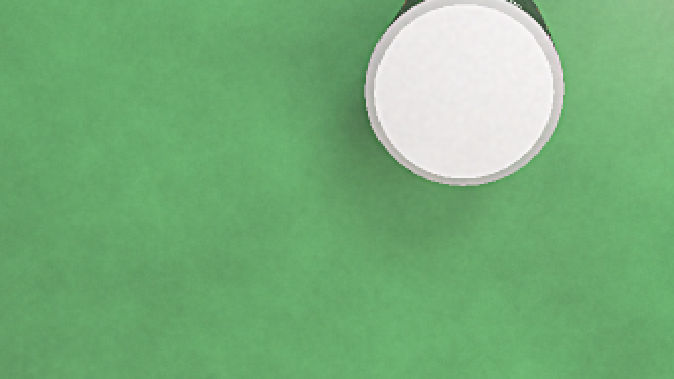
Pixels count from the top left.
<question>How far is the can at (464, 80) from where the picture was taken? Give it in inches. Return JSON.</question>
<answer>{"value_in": 16}</answer>
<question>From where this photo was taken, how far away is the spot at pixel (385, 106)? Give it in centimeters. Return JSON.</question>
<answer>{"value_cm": 42}</answer>
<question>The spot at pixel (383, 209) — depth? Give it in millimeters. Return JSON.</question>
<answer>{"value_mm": 543}</answer>
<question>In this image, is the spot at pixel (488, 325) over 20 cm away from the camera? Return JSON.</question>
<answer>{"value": true}</answer>
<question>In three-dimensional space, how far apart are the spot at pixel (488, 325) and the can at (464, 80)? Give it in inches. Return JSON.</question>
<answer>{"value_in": 7}</answer>
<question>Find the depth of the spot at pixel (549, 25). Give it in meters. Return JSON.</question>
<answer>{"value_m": 0.51}</answer>
